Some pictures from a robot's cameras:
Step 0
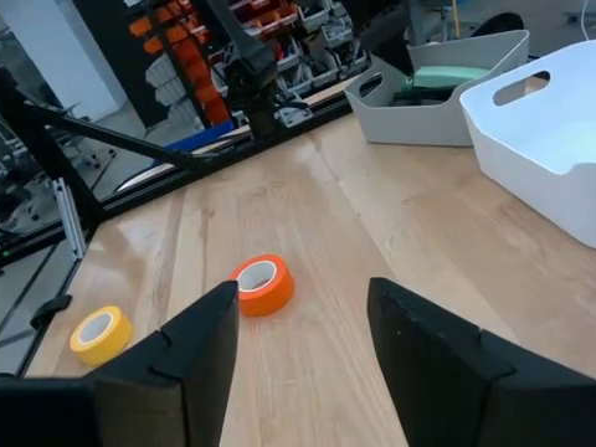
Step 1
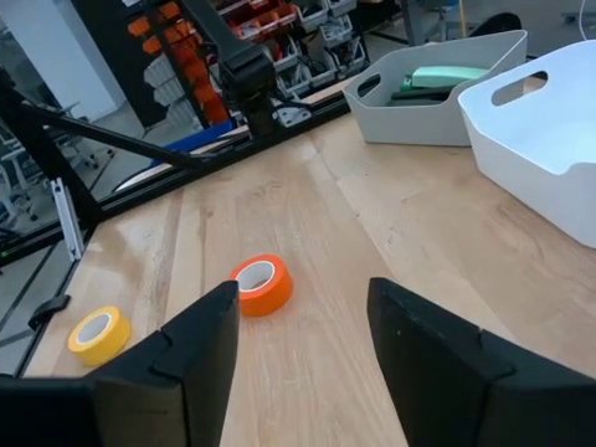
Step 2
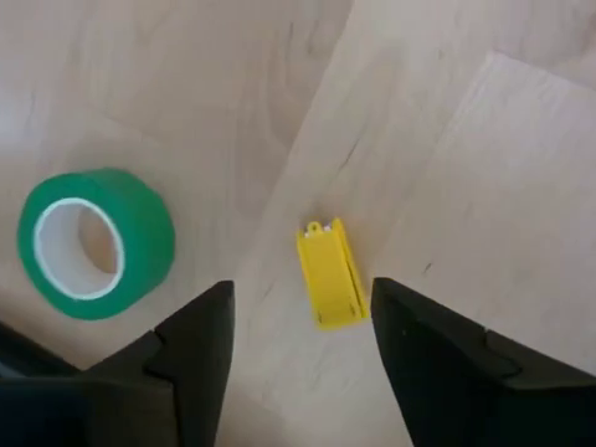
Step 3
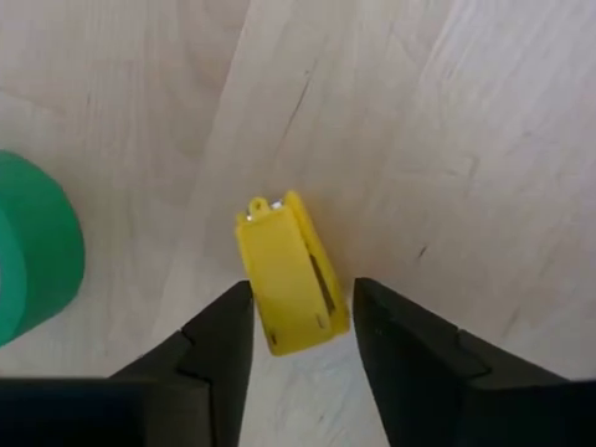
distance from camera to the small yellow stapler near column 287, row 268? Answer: The depth is 10.0 centimeters.
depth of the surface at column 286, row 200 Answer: Roughly 10.4 centimeters from the viewpoint.
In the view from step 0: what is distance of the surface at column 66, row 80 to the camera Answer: The surface at column 66, row 80 sits about 452.4 centimeters away.
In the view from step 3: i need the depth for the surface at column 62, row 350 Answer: Roughly 13.5 centimeters.
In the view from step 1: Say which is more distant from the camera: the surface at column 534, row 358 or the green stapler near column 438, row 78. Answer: The green stapler near column 438, row 78 sits farther back.
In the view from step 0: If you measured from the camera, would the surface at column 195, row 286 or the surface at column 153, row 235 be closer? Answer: The surface at column 195, row 286 sits closer.
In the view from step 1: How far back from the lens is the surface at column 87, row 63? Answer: 452.7 centimeters, roughly.
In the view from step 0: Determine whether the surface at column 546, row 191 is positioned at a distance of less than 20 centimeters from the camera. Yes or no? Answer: no
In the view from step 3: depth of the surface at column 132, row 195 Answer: 12.0 centimeters or so.
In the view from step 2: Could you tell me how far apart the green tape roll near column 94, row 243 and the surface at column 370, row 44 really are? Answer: About 14.5 centimeters apart.
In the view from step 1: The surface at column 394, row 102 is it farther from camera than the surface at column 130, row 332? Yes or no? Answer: yes
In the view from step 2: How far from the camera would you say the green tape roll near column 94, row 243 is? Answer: Maybe 17.9 centimeters.
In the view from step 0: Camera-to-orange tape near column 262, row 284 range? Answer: Roughly 39.5 centimeters from the viewpoint.
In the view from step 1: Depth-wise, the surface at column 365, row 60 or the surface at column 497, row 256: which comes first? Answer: That's the surface at column 497, row 256.
